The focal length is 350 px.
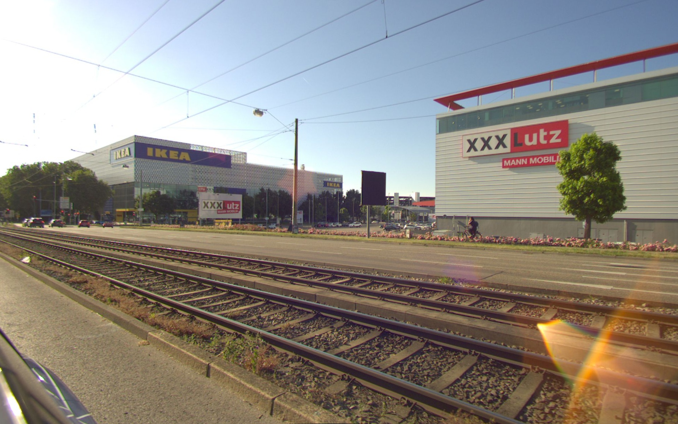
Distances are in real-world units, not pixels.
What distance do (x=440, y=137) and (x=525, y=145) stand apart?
672 inches

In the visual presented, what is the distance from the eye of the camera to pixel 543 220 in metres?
61.5

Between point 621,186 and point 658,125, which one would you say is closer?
point 621,186

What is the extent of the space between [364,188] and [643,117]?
2017 inches

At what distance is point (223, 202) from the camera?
61.4 m

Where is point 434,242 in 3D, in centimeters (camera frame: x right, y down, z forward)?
(688, 213, 2409)

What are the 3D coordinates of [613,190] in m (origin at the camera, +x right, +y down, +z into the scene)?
(16.72, -1.17, 21.09)

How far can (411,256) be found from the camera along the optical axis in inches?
600

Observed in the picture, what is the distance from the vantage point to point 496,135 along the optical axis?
66314 mm

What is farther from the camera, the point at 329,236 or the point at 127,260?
the point at 329,236

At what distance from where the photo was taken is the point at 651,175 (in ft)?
170

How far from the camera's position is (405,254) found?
16.3 meters

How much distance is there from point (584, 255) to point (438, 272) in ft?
35.3

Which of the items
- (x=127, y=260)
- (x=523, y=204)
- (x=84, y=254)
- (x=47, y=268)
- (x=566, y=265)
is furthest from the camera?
(x=523, y=204)

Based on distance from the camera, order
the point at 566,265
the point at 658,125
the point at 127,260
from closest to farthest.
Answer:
the point at 566,265 → the point at 127,260 → the point at 658,125

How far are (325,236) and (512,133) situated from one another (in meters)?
46.7

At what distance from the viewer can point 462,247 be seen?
70.0 feet

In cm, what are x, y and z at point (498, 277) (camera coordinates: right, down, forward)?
(457, 181, 979)

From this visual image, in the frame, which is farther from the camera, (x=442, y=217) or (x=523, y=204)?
(x=442, y=217)

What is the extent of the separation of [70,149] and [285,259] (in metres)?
17.3

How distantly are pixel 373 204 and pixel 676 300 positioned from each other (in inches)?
863

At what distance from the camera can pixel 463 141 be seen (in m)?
70.6

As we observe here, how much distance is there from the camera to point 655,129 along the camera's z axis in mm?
51571
